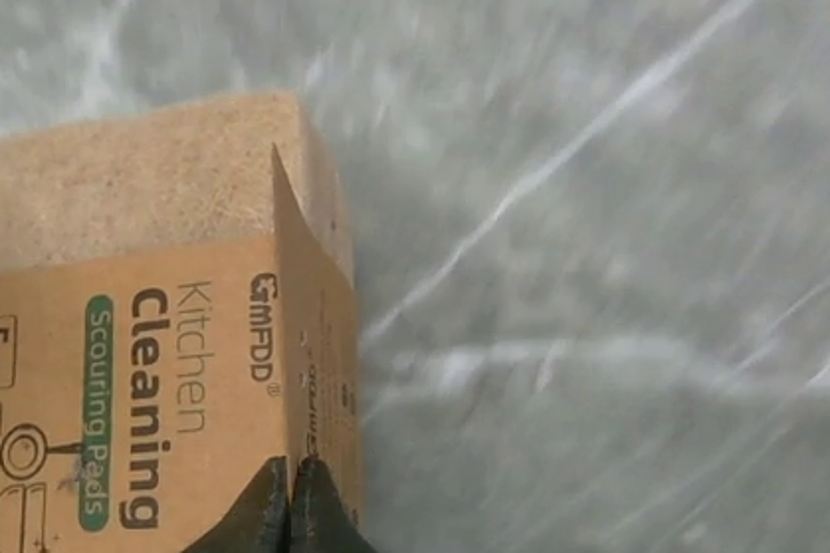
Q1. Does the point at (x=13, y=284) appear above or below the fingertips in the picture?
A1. Above.

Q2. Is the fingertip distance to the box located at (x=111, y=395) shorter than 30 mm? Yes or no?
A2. No.

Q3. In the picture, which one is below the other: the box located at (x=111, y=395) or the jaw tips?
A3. The jaw tips.

